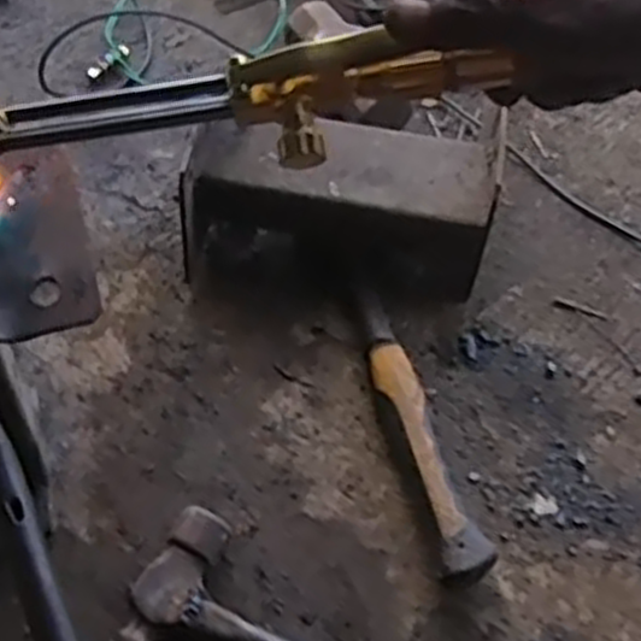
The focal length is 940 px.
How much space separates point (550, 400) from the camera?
2.402ft

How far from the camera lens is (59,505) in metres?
0.668

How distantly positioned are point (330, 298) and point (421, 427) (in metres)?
0.153

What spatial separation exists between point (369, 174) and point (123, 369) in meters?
0.248

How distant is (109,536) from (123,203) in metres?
0.309

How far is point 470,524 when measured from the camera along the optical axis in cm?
64.1

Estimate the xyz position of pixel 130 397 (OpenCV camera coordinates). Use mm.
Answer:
(-146, 59, 724)

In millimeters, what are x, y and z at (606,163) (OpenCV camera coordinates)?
(264, -147, 887)

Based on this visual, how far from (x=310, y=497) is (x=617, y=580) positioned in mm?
208

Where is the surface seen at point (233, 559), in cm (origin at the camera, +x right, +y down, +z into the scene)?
(-6.0, 16.1, 65.4)

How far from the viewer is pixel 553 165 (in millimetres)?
880

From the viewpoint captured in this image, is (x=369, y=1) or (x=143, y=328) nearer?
(x=143, y=328)

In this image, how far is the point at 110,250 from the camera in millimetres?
804

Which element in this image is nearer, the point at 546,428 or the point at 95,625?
the point at 95,625

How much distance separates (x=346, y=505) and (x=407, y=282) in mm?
191

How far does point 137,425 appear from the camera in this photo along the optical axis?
2.329 ft

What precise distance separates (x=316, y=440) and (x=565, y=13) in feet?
1.376

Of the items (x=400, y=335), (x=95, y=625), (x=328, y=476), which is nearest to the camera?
(x=95, y=625)

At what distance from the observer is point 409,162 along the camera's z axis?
2.479ft

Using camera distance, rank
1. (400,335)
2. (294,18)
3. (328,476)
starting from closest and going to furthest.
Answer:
(328,476)
(400,335)
(294,18)

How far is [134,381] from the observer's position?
28.82 inches

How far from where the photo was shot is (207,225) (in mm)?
823

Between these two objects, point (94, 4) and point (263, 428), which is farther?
point (94, 4)
